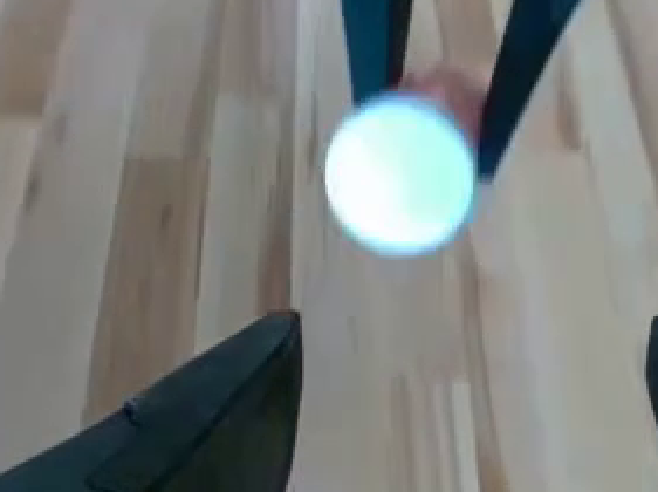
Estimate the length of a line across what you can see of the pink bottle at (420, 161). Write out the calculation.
Actual span ≈ 2.6 cm
Endpoints: (329, 154), (473, 165)
Span in the image = √((473 − 329)² + (165 − 154)²) = 144 px
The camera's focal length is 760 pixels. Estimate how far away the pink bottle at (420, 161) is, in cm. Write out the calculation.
Distance from the camera = focal length × actual span ÷ span in the image = 760 × 2.6 ÷ 144 = 13.7 cm
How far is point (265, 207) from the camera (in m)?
0.40
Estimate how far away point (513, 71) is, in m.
0.17
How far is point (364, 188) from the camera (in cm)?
13.6
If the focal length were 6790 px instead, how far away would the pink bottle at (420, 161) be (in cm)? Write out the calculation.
Distance from the camera = focal length × actual span ÷ span in the image = 6790 × 2.6 ÷ 144 = 122.6 cm
